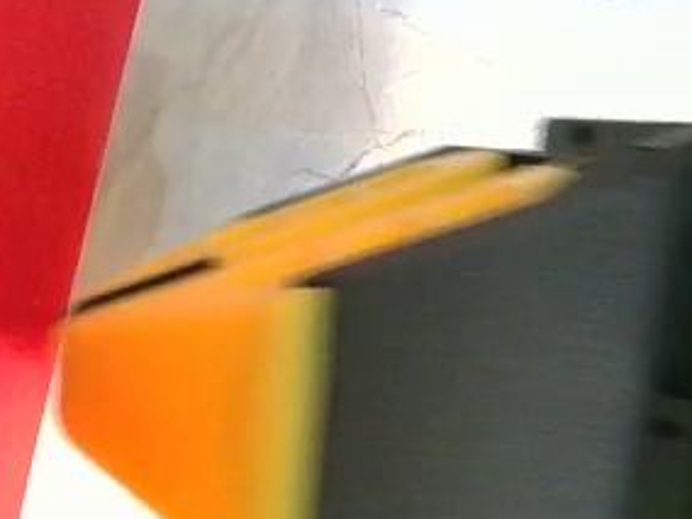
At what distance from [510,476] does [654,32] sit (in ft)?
1.091

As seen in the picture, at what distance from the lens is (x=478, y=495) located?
9.7 centimetres

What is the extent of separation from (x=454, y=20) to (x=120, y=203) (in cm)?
11.6

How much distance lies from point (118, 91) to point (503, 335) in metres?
0.069

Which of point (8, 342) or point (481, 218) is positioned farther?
point (8, 342)

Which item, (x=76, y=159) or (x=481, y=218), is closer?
(x=481, y=218)

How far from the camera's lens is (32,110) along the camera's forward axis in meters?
0.121

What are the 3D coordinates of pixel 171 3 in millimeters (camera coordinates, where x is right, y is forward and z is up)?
(-26, 141, 37)

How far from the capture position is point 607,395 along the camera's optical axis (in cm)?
9.8

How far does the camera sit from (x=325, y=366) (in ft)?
0.303

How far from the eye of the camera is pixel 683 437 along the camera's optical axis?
105 mm

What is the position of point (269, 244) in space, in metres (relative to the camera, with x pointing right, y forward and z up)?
(-0.010, 0.119, 0.002)

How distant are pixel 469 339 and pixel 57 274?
65 millimetres

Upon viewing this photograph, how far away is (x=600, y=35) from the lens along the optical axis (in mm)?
336

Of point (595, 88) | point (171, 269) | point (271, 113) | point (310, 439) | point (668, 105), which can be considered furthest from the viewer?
point (668, 105)

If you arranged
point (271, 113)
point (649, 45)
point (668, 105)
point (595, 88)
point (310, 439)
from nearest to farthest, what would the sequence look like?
1. point (310, 439)
2. point (271, 113)
3. point (595, 88)
4. point (649, 45)
5. point (668, 105)

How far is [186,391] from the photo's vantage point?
99mm

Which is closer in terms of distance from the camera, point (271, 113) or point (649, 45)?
point (271, 113)

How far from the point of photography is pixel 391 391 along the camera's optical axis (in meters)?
0.094

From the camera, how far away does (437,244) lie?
0.092 m

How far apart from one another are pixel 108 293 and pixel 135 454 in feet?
0.086

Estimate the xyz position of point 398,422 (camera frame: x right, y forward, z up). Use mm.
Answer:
(5, 95, -16)
